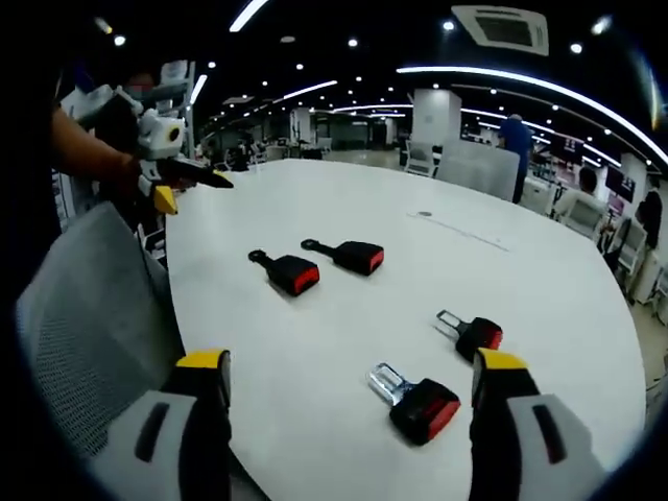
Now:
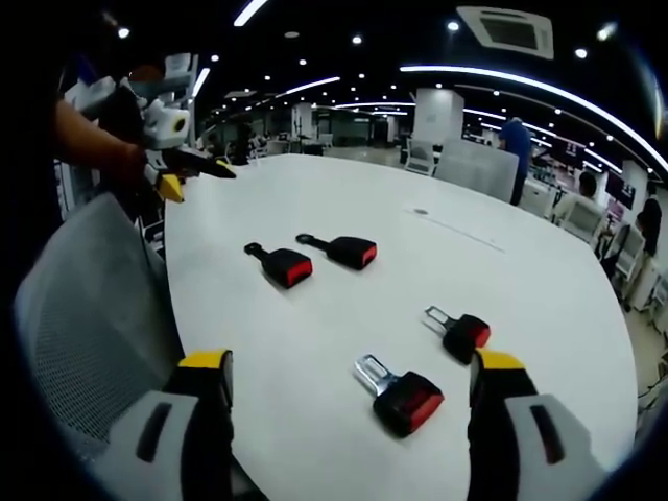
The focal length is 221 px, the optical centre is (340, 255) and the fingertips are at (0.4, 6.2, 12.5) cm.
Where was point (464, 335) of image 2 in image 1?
[477, 338]
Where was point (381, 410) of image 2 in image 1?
[397, 419]
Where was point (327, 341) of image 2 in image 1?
[337, 350]
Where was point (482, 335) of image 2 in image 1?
[496, 338]
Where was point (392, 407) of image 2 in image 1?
[408, 415]
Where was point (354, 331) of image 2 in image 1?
[365, 338]
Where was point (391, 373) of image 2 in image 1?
[406, 381]
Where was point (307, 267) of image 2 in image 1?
[314, 274]
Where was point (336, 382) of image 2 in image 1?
[347, 391]
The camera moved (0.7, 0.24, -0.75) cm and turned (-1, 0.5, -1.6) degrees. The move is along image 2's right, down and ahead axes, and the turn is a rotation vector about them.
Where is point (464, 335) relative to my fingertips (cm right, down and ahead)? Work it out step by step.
Match in image 1: (477, 338)
Lens distortion: too large to triangulate
Depth by eye ≈ 19.6 cm
Right of the camera ≈ 13.1 cm
Down from the camera ≈ 8.5 cm
Offset = (right, down, depth) - fingertips = (13.1, 8.5, 19.6) - (0.4, 6.2, 12.5) = (12.7, 2.3, 7.1) cm
Between the fingers? no
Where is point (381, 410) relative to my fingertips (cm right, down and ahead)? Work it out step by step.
Match in image 1: (397, 419)
Lens distortion: too large to triangulate
Depth by eye ≈ 14.5 cm
Right of the camera ≈ 3.3 cm
Down from the camera ≈ 12.6 cm
Offset = (right, down, depth) - fingertips = (3.3, 12.6, 14.5) - (0.4, 6.2, 12.5) = (2.9, 6.4, 2.0) cm
Between the fingers? no
